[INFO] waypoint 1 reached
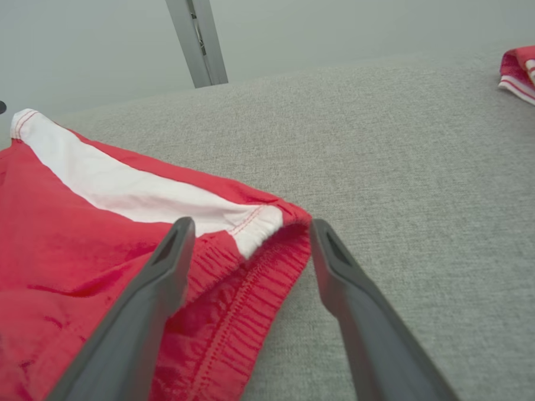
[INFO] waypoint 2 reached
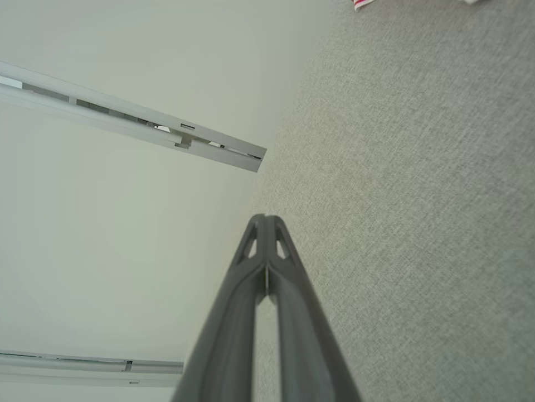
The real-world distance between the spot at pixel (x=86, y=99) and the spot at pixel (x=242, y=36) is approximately 0.35m.
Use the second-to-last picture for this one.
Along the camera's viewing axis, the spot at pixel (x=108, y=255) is 0.14m out.
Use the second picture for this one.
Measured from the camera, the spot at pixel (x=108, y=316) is 0.80m away.
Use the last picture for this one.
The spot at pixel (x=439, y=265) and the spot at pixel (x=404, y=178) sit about 0.05m from each other.
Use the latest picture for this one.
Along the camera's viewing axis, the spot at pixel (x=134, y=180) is 0.64m out.
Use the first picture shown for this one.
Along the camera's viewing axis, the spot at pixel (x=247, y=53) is 0.60m out.
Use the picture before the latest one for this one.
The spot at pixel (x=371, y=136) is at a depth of 0.20m.
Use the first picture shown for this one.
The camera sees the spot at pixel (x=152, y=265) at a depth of 0.08m.
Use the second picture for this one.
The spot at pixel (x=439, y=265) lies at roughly 0.14m from the camera.
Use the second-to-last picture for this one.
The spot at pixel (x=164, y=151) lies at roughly 0.23m from the camera.
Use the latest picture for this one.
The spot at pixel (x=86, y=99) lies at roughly 0.55m from the camera.
